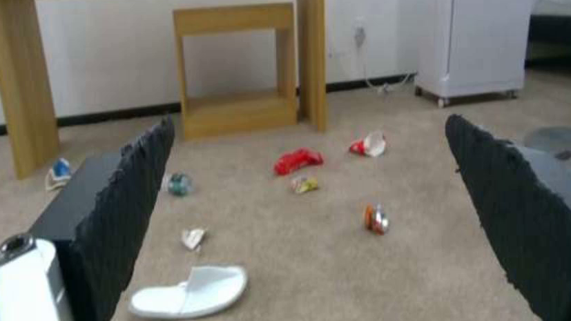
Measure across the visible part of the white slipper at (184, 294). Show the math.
Actual span ≈ 26.5 cm
Endpoints: (130, 305), (247, 282)
Span in the image = √((247 - 130)² + (305 - 282)²) = 119 px
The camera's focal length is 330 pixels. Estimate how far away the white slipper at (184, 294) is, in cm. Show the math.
Depth = focal length × actual span / span in the image = 330 × 26.5 / 119 = 73.5 cm
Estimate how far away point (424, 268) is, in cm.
82.9
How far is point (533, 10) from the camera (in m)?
2.447
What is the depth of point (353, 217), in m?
1.029
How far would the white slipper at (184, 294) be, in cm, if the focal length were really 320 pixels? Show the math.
Depth = focal length × actual span / span in the image = 320 × 26.5 / 119 = 71.3 cm
